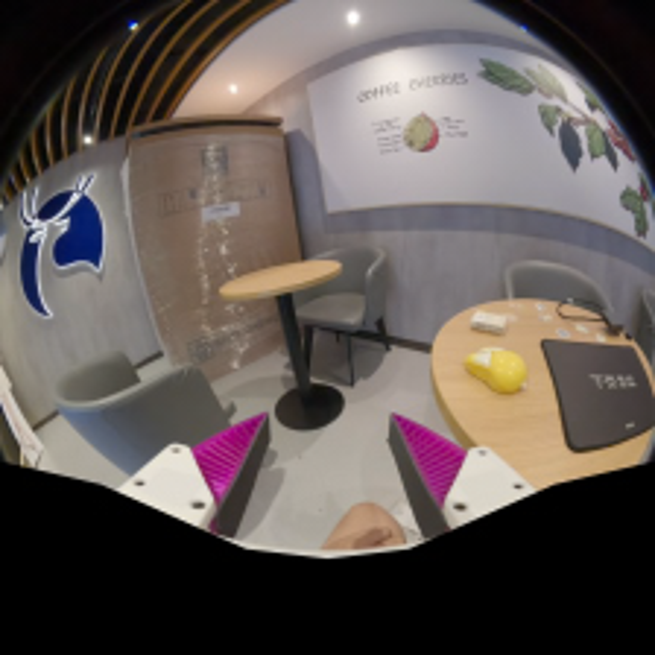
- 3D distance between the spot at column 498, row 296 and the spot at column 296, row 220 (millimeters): 1654
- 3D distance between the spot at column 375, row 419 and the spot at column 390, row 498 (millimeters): 486
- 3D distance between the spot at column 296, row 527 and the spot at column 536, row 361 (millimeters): 979
